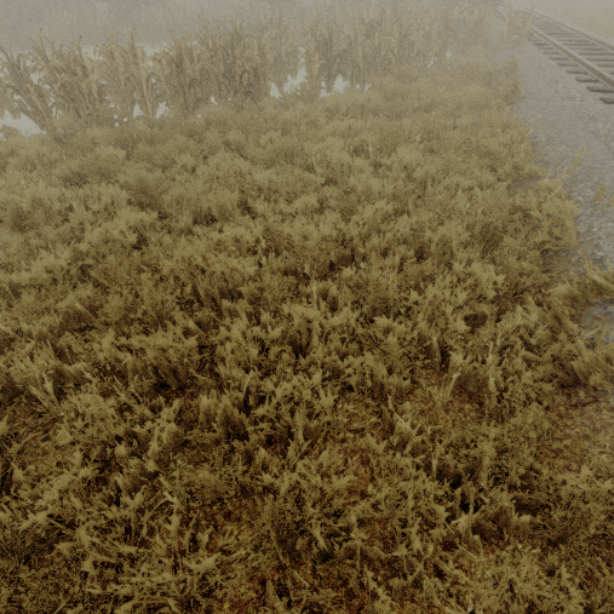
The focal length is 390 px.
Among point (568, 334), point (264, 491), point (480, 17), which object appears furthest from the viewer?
point (480, 17)

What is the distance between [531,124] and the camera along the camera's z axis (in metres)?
7.53

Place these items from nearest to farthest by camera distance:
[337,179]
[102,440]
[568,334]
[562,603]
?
[562,603]
[102,440]
[568,334]
[337,179]

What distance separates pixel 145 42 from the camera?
22.7 metres

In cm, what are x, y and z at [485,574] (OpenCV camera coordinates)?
(113, 169, 246)

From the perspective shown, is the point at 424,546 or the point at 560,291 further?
the point at 560,291

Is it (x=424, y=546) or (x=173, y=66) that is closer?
(x=424, y=546)

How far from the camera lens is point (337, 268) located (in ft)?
16.4

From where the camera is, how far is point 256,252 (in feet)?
17.6

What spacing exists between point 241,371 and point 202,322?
0.98 m

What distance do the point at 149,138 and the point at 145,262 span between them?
550 centimetres

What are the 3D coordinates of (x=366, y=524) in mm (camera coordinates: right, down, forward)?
(412, 1513, 2704)

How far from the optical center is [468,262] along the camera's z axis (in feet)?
15.7

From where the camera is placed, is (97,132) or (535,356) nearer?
(535,356)

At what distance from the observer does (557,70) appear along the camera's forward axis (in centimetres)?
1062

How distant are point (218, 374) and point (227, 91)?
9664mm

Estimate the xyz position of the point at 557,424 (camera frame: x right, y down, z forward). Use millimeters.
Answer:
(2070, 969, 3188)

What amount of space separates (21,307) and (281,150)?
495cm

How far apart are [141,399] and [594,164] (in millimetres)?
7200

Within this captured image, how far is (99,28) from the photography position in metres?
22.1

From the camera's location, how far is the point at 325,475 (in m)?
2.98

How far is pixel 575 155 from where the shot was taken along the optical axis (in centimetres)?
592

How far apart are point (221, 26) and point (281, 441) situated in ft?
76.6
